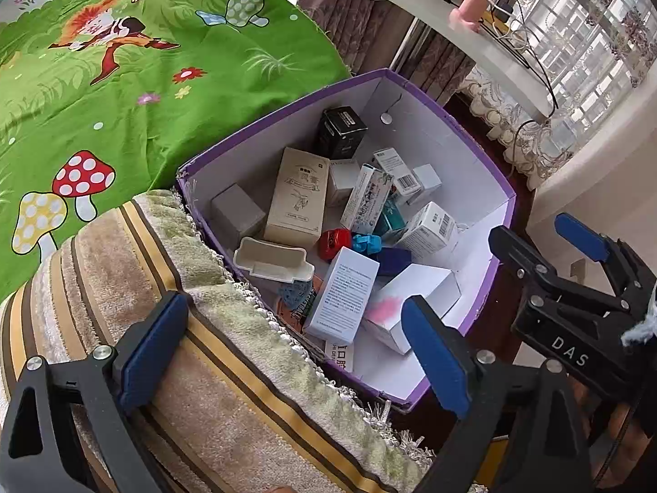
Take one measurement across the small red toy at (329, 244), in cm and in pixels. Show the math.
Physical span: about 4.0 cm
Edge pixels: (318, 252), (350, 231)
Span in the image = sqrt((350 - 318)^2 + (252 - 231)^2) = 38 px
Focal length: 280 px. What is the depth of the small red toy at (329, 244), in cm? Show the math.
Distance = focal length * physical span / span in the image = 280 * 4.0 / 38 = 29.5 cm
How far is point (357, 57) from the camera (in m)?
1.07
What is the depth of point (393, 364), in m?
0.24
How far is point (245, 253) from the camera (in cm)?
25.4
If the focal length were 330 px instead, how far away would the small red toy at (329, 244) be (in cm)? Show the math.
Distance = focal length * physical span / span in the image = 330 * 4.0 / 38 = 34.7 cm
